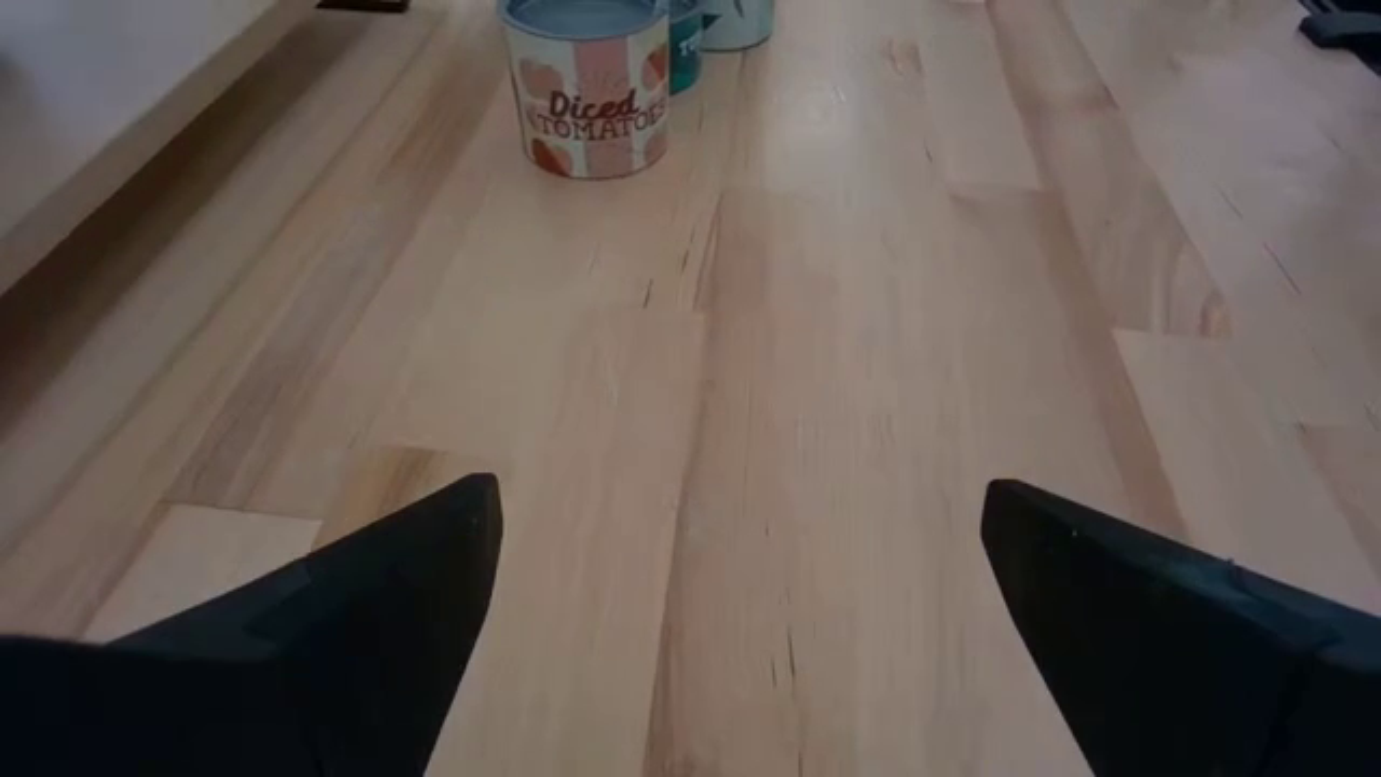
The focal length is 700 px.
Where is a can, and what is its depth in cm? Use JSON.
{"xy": [588, 44], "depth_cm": 24.6}
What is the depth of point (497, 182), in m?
0.284
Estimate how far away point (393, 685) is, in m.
0.074
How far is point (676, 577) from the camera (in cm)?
18.0
